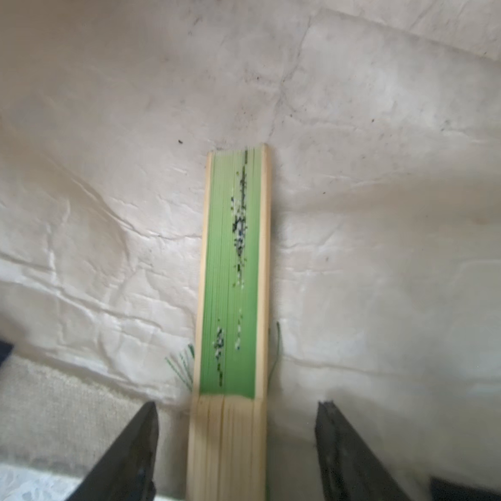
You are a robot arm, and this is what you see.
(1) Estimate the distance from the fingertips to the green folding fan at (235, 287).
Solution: 43 millimeters.
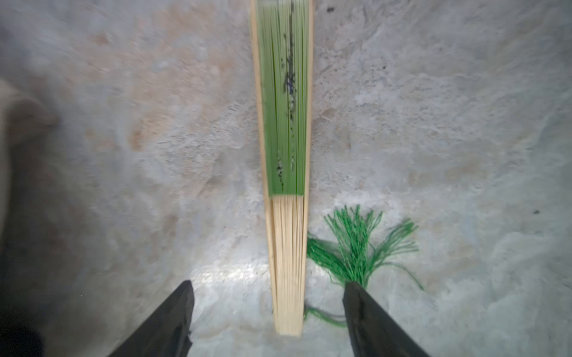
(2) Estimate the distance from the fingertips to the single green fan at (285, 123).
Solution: 82 millimeters.
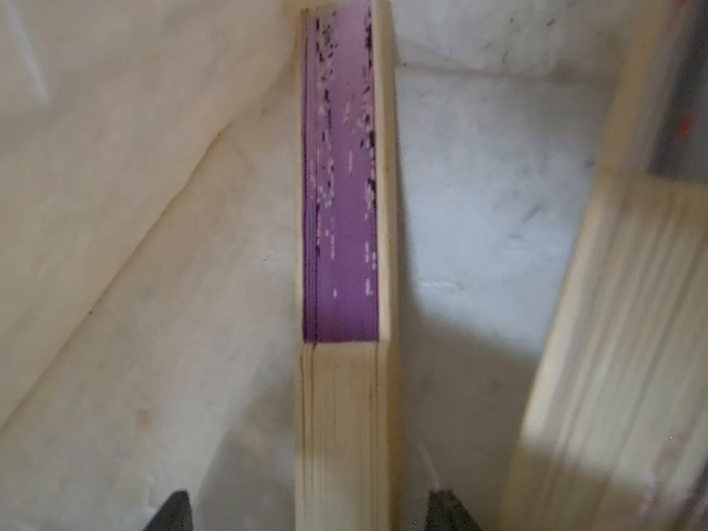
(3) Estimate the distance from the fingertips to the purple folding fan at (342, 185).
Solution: 82 millimeters.
